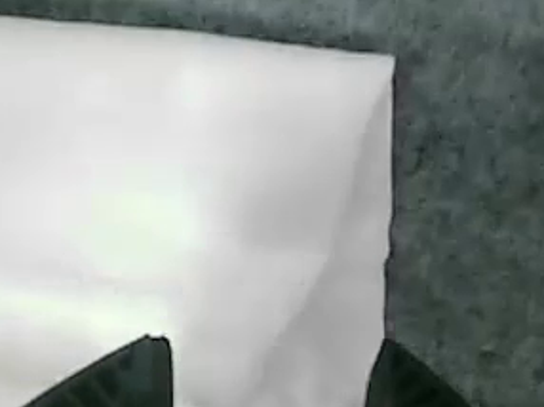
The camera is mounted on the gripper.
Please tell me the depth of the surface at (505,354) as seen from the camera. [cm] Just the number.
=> 15.5
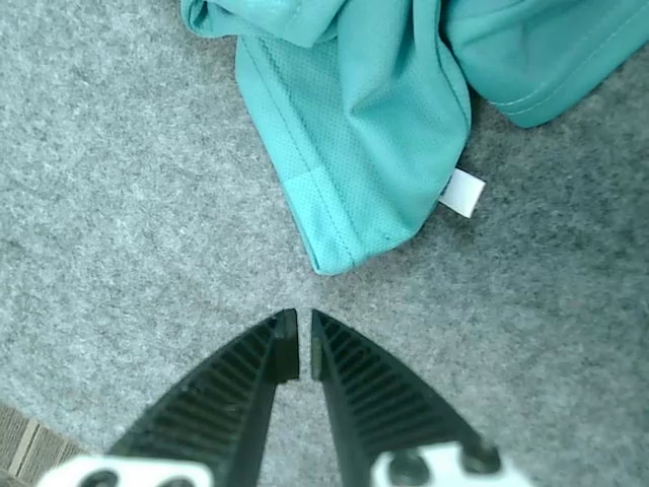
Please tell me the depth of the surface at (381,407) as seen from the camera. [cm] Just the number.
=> 9.2
